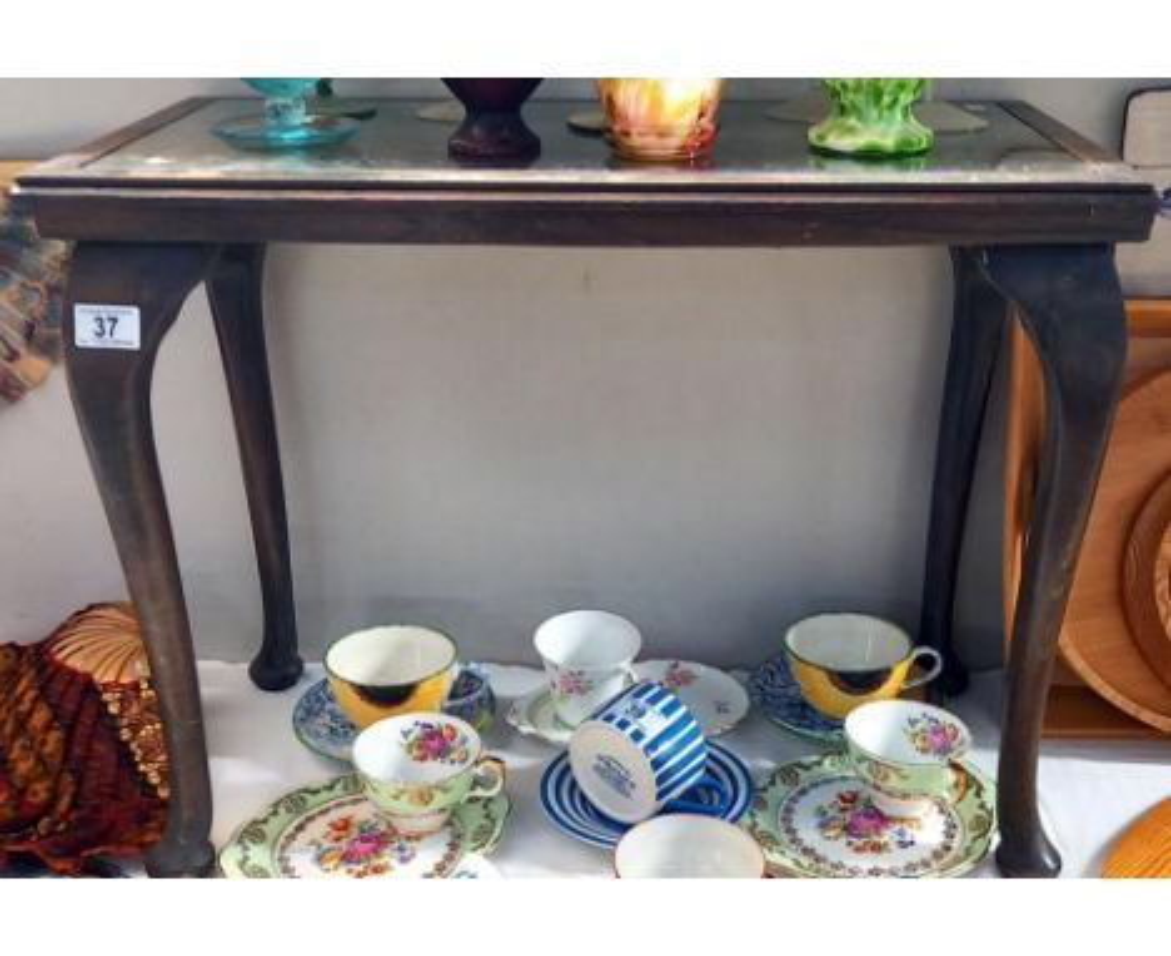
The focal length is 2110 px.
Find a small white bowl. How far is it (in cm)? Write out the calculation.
Position in the image: (686, 849)
Endpoints: (616, 847), (761, 852)
Apparent size = √((761 - 616)² + (852 - 847)²) = 145 px
True size ≈ 9.1 cm
Depth = focal length · true size / apparent size = 2110 · 9.1 / 145 = 132.4 cm
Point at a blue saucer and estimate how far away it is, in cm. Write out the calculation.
Position in the image: (611, 832)
Endpoints: (544, 809), (751, 782)
Apparent size = √((751 - 544)² + (809 - 782)²) = 209 px
True size ≈ 13.9 cm
Depth = focal length · true size / apparent size = 2110 · 13.9 / 209 = 140.3 cm
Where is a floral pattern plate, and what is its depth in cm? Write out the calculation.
Position in the image: (356, 837)
Endpoints: (228, 842), (501, 832)
Apparent size = √((501 - 228)² + (842 - 832)²) = 273 px
True size ≈ 17.7 cm
Depth = focal length · true size / apparent size = 2110 · 17.7 / 273 = 136.8 cm
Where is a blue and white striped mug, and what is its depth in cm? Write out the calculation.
Position in the image: (644, 757)
Endpoints: (581, 724), (729, 802)
Apparent size = √((729 - 581)² + (802 - 724)²) = 167 px
True size ≈ 10.7 cm
Depth = focal length · true size / apparent size = 2110 · 10.7 / 167 = 135.2 cm
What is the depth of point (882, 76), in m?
1.217
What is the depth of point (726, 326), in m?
1.488
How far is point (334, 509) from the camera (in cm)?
156.6
